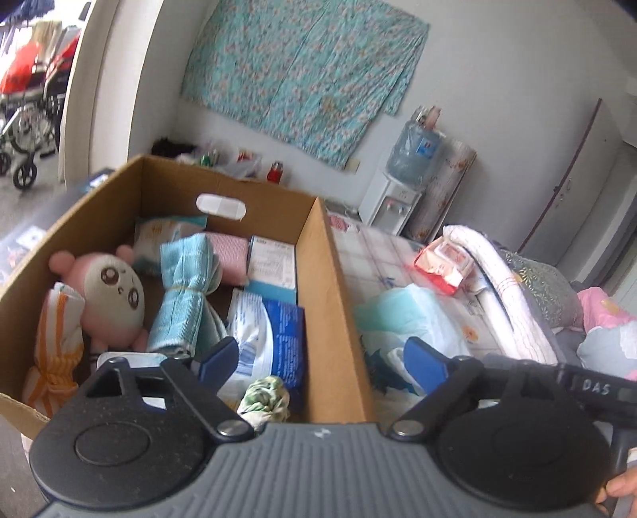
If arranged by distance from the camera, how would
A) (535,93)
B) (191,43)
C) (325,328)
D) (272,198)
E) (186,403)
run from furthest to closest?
(535,93) → (191,43) → (272,198) → (325,328) → (186,403)

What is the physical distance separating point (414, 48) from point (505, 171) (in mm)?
1114

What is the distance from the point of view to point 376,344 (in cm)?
30.4

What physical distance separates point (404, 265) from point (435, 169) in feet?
4.827

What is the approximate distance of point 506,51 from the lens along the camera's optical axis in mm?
1360

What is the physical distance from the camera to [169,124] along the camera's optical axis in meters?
1.504

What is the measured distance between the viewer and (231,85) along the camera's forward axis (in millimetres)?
1470

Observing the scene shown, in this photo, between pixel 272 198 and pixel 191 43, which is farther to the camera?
pixel 191 43

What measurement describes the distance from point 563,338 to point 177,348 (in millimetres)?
874

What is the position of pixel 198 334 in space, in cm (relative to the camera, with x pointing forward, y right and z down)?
(26.3, -11.7, 6.1)

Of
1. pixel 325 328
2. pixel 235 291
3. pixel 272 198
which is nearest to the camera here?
pixel 325 328

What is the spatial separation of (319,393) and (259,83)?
1812 mm

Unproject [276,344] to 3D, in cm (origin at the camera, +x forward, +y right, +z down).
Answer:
(28.9, -4.4, 7.3)

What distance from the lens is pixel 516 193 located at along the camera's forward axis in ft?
6.325

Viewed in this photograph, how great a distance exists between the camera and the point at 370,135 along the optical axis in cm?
181.8

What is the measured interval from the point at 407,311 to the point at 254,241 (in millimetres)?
252

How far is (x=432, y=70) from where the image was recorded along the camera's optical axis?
152.1cm

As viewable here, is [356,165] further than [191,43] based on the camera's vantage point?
Yes

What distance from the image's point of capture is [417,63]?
1515 millimetres

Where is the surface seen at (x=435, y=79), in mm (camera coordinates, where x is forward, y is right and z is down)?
(1554, 751, -1254)

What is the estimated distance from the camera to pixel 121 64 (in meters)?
0.855

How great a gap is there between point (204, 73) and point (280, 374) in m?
1.787

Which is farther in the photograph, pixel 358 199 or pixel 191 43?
pixel 358 199
